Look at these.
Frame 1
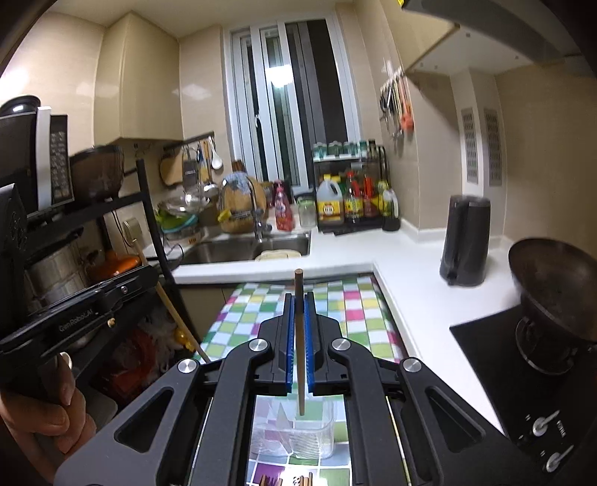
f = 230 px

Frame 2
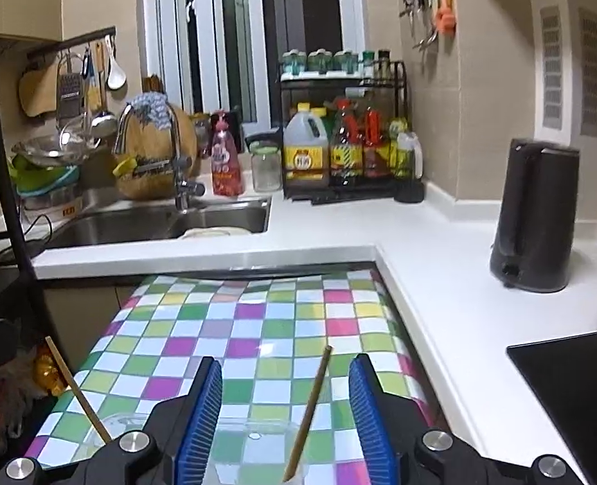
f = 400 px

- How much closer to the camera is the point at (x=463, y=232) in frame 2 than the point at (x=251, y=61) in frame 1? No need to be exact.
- 25 centimetres
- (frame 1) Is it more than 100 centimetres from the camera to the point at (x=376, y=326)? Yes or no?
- no
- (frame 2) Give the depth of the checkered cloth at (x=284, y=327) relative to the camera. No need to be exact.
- approx. 62 centimetres
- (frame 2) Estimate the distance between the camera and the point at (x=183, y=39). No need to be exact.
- approx. 129 centimetres
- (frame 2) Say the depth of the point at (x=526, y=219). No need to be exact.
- approx. 56 centimetres
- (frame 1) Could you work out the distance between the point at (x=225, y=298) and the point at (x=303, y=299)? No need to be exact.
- approx. 86 centimetres
